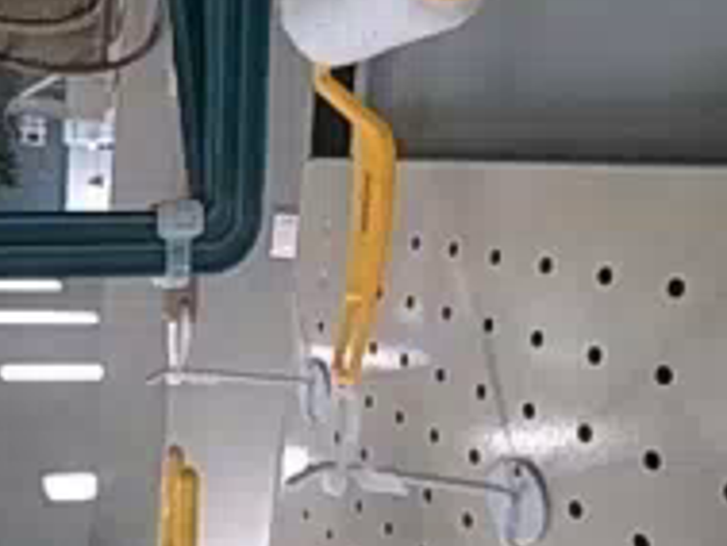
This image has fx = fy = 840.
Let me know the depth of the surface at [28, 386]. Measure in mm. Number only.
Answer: 3282
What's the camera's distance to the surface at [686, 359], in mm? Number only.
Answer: 290
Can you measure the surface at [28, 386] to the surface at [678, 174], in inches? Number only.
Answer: 132.8
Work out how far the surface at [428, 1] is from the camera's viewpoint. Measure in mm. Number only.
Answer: 250
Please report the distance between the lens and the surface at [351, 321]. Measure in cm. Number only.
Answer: 29.9
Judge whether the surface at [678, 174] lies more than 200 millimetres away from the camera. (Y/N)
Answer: Y.
